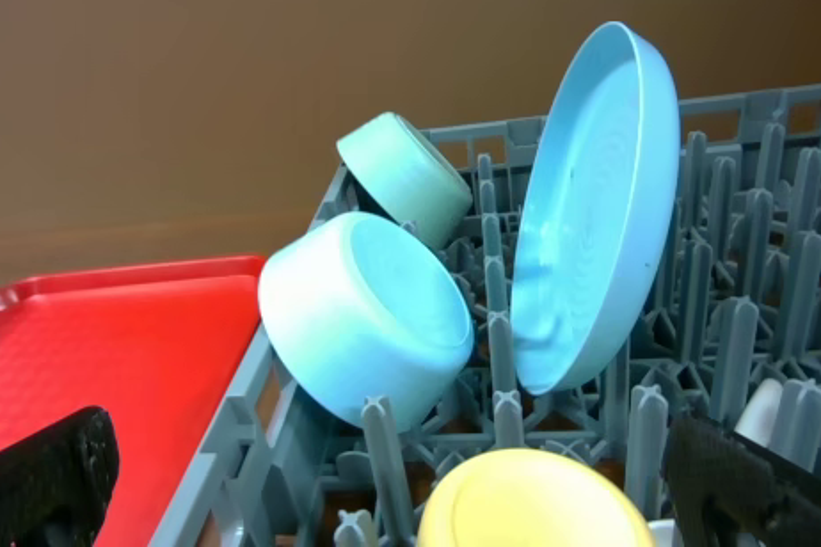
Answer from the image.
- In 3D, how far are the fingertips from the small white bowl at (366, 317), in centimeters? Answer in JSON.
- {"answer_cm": 15.5}
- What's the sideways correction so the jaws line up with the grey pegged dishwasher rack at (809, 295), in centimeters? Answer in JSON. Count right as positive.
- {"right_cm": 21.9}
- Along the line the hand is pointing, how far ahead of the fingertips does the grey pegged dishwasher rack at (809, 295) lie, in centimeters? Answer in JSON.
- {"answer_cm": 18.8}
